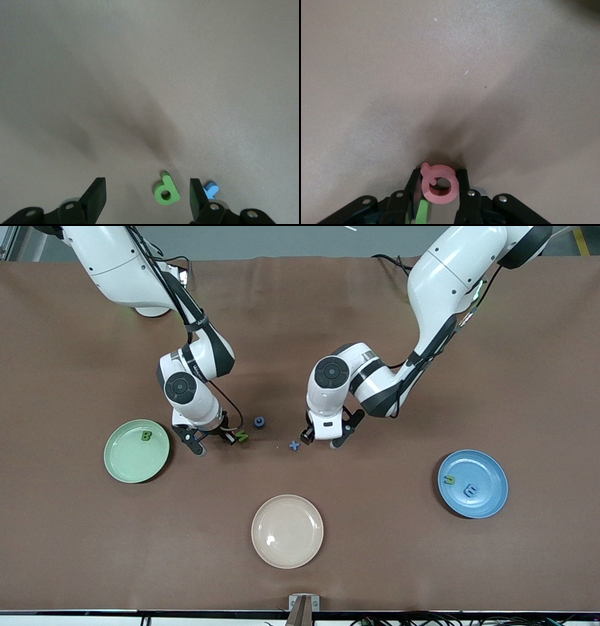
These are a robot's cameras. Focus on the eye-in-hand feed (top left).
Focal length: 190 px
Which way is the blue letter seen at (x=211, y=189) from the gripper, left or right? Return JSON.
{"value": "right"}
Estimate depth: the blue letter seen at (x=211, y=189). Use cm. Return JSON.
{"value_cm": 19.9}
